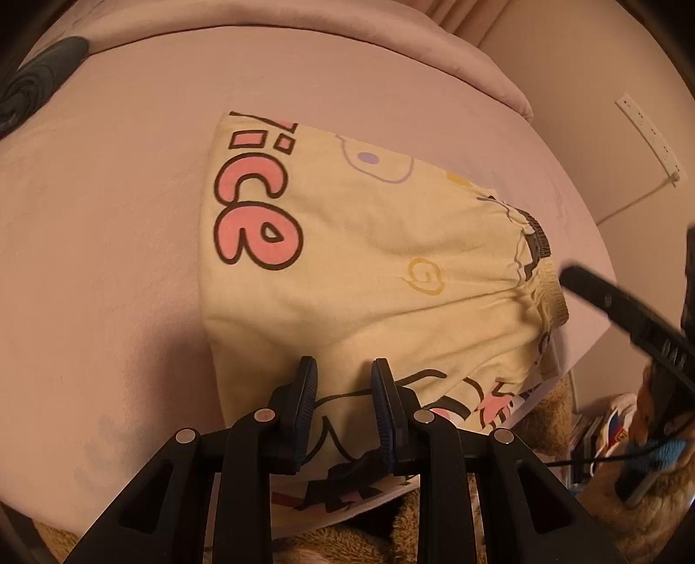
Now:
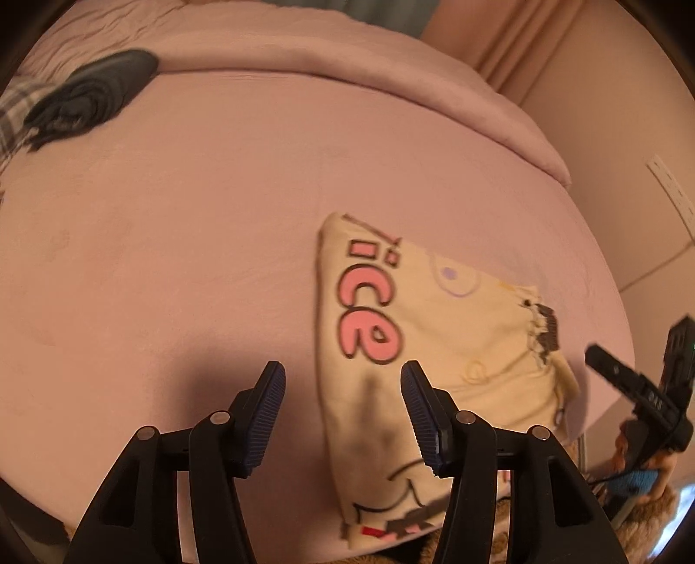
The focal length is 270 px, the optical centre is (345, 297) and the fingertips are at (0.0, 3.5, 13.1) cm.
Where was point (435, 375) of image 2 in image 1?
[358, 279]
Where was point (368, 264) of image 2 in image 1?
[254, 153]
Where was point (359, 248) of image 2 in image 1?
[244, 138]
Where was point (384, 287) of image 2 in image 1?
[275, 176]
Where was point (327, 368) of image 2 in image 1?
[202, 279]
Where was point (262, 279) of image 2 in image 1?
[148, 198]
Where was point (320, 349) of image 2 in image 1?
[199, 259]
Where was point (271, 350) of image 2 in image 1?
[151, 271]
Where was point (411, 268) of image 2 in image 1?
[312, 153]
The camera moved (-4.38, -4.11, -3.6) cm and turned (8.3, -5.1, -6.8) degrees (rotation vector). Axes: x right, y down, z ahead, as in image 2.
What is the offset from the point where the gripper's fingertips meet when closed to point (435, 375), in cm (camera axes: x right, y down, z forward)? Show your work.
Same point in image 1: (358, 279)
Lens distortion: too large to triangulate
Estimated depth ≈ 17.3 cm
Right of the camera ≈ 6.2 cm
Down from the camera ≈ 5.3 cm
Offset = (right, down, depth) − fingertips = (6.2, 5.3, 17.3) − (0.0, 3.5, 13.1) = (6.2, 1.8, 4.2) cm
Would closing now pinch that exact spot? no
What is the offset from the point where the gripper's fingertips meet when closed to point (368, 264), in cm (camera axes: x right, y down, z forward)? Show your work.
Same point in image 1: (254, 153)
Lens distortion: too large to triangulate
Estimated depth ≈ 18.0 cm
Right of the camera = (x − centre x) × depth / focal length = (368 − 345) × 18.0 / 270 = 1.5 cm
Down from the camera = (y − centre y) × depth / focal length = (264 − 297) × 18.0 / 270 = -2.2 cm
Offset = (right, down, depth) − fingertips = (1.5, -2.2, 18.0) − (0.0, 3.5, 13.1) = (1.5, -5.7, 4.9) cm
Would closing now pinch that exact spot? no
